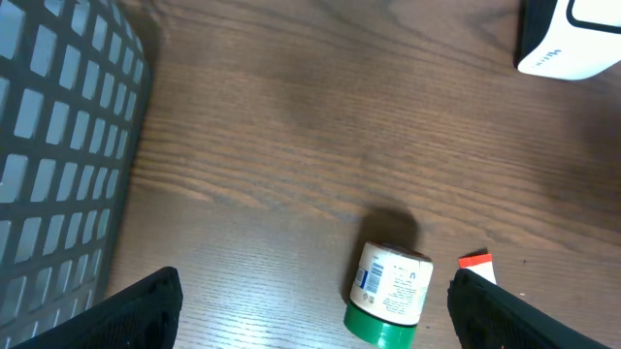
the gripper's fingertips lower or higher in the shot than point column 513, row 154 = lower
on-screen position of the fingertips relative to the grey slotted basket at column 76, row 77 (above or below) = below
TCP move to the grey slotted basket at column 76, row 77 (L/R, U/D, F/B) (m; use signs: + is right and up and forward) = [-0.15, 0.04, 0.14]
